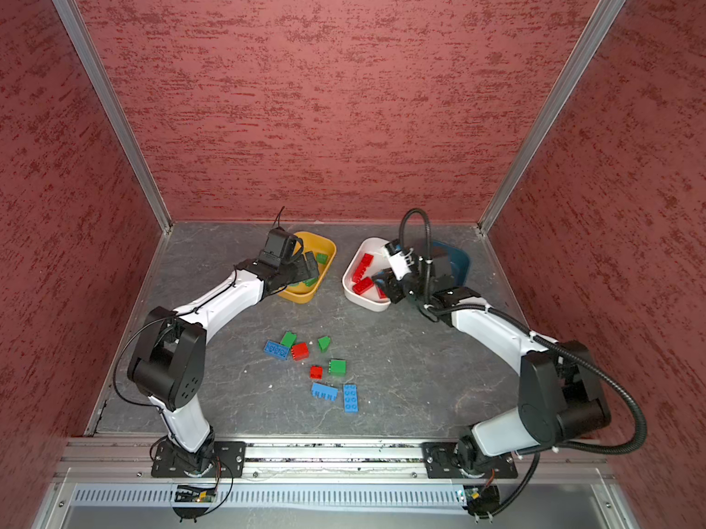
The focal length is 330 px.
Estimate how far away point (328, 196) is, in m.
1.170
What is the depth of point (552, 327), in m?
0.929
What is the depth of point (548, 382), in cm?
44.6
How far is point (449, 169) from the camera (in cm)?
108.2
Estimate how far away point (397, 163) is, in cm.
106.2
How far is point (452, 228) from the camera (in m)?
1.230
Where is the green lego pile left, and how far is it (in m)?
(288, 338), 0.922 m
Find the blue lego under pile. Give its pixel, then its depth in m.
(279, 352), 0.910 m
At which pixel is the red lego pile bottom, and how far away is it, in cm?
(300, 351), 91.8 cm
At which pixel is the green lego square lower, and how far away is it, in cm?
(337, 367), 87.7 cm
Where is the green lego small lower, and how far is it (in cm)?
(324, 343), 91.6 cm
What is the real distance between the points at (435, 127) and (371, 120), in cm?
19.1
